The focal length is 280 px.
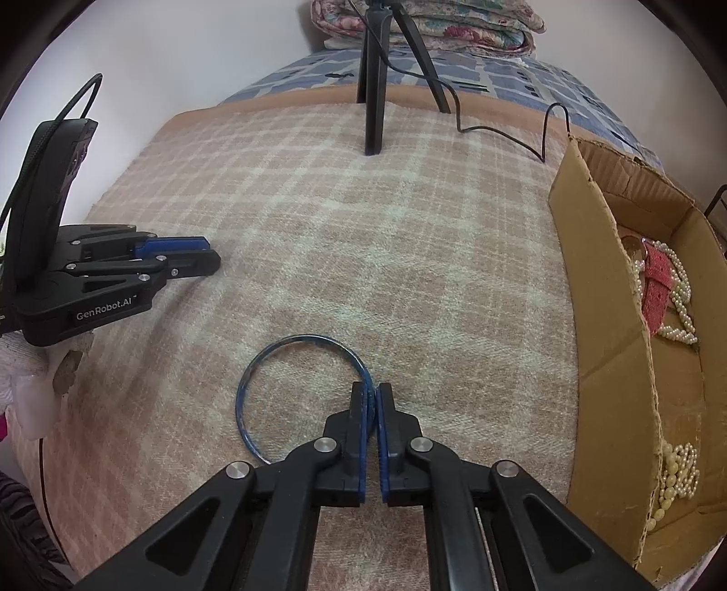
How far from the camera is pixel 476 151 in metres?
0.21

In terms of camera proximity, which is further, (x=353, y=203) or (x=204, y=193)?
(x=204, y=193)

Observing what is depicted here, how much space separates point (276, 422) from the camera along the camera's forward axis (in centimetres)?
12.5

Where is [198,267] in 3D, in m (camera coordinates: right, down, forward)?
(-0.110, -0.032, 0.159)

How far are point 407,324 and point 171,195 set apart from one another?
0.949 feet

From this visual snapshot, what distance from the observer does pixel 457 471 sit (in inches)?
2.61

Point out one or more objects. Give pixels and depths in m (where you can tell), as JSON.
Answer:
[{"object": "tripod", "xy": [375, 91], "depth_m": 0.193}, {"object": "bangle", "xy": [291, 391]}]

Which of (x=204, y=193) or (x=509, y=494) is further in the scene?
(x=204, y=193)

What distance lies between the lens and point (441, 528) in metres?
0.05

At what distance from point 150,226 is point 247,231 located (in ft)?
0.46

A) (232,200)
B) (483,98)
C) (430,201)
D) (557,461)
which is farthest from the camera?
(483,98)

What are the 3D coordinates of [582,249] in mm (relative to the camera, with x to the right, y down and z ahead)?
(124, -38, 121)

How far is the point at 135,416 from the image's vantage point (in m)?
0.13

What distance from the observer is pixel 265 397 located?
0.13 metres

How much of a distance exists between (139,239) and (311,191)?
0.14 metres

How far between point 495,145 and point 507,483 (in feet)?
0.92

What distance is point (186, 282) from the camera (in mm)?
173

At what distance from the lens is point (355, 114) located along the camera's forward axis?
0.27 metres
